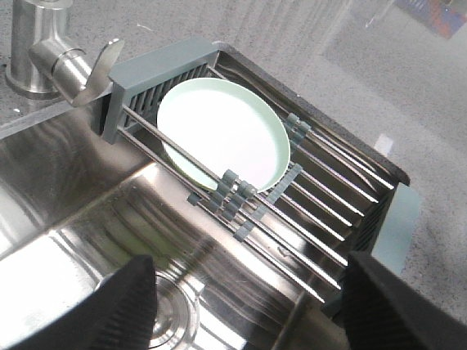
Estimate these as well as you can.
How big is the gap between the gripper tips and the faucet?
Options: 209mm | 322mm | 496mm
322mm
